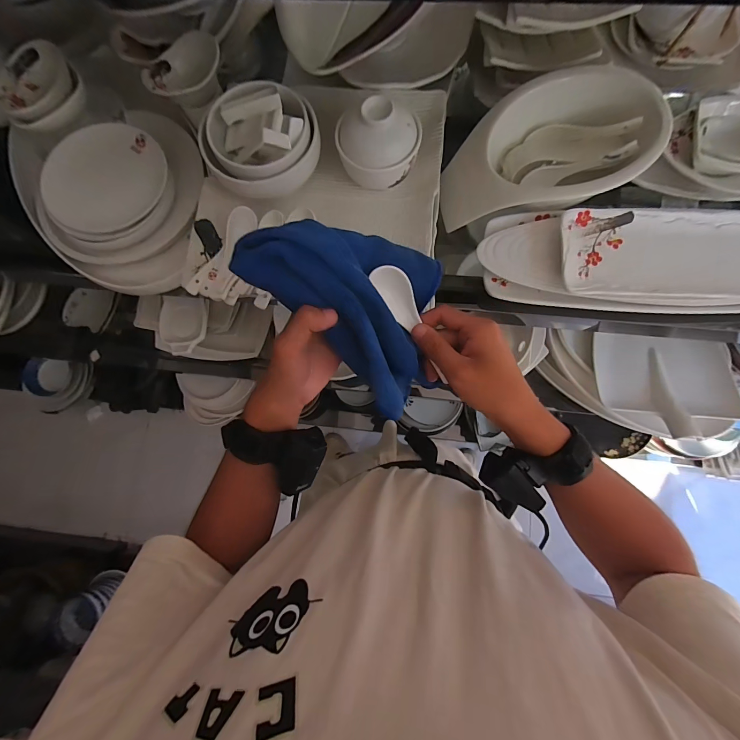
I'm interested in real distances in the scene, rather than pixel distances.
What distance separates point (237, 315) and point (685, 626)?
0.84 meters

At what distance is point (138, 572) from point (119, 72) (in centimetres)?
76.1

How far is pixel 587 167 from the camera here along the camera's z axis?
0.44 m

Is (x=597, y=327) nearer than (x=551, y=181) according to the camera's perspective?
No

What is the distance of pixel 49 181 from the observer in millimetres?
465

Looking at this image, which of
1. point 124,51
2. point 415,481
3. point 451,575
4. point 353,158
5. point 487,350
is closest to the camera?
point 451,575

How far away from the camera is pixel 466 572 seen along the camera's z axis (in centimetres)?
24.5

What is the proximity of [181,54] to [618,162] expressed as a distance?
2.000ft

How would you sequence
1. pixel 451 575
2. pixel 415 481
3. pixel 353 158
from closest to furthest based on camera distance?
pixel 451 575 < pixel 415 481 < pixel 353 158

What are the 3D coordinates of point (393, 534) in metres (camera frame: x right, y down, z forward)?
(0.019, 0.137, 0.282)

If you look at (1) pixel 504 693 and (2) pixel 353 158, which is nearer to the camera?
(1) pixel 504 693

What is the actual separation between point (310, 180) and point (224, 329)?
0.45m

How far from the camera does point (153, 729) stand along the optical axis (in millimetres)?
169

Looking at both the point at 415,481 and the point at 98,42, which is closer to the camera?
the point at 415,481

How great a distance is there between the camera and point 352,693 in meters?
0.17

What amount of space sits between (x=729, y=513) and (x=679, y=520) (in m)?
0.16

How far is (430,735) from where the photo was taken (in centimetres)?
15.2

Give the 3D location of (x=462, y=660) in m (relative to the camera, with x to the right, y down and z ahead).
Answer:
(0.050, 0.157, 0.183)

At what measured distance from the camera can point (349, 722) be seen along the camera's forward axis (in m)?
0.16

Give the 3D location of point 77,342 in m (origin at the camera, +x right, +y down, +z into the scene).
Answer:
(-0.820, -0.077, 0.951)

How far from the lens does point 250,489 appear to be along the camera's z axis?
0.34 m

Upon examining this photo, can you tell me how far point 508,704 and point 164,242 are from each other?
61.7cm

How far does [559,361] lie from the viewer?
0.72 meters
